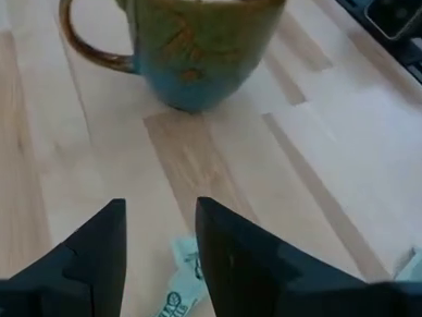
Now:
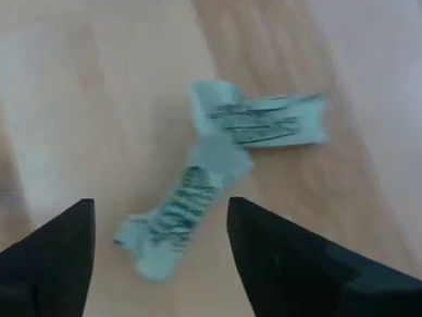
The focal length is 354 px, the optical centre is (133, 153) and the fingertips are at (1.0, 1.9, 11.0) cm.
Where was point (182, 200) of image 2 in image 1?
[165, 313]
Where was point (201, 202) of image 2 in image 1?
[177, 315]
